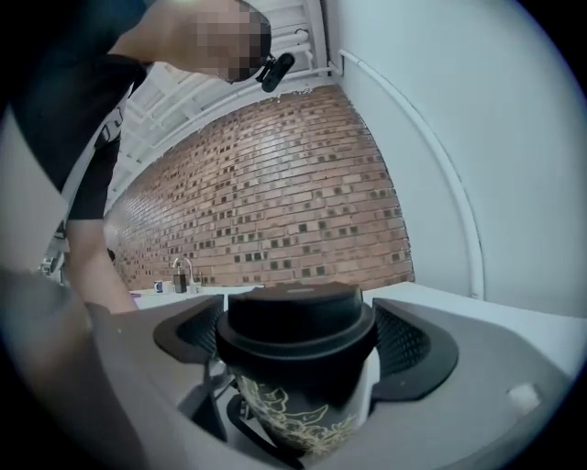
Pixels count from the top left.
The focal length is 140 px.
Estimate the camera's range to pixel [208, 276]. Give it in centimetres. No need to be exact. 83 cm
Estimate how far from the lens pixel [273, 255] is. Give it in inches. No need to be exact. 30 in
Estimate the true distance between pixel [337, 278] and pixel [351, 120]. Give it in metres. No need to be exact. 1.09 m
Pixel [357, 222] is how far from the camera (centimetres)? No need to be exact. 71 cm
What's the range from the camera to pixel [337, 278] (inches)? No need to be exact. 27 in
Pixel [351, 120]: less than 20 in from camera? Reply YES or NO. NO
